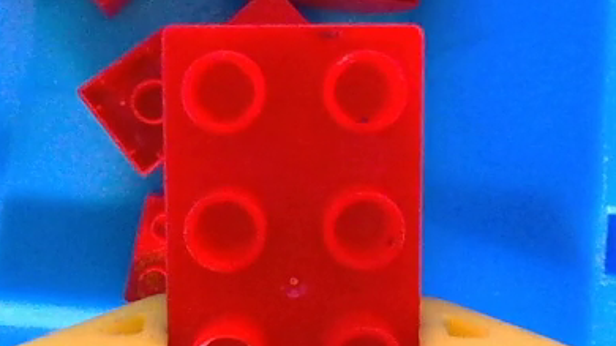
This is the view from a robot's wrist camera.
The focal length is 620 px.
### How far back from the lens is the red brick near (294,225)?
7 cm.

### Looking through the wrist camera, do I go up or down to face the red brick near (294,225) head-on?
Up.

